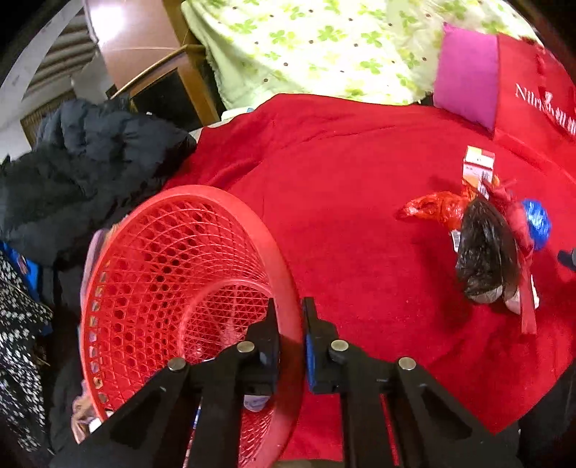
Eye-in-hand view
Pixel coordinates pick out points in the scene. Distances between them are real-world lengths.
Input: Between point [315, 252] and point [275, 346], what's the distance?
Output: I get 20.8 centimetres.
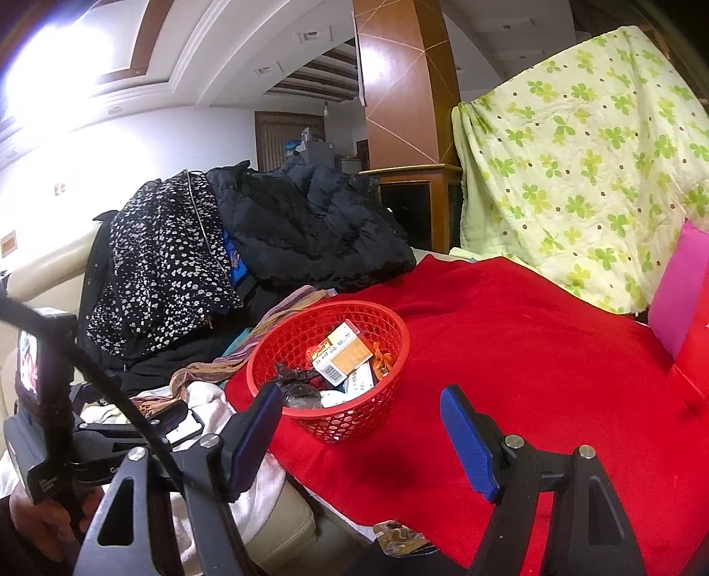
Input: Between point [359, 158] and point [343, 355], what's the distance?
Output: I get 561.0 centimetres.
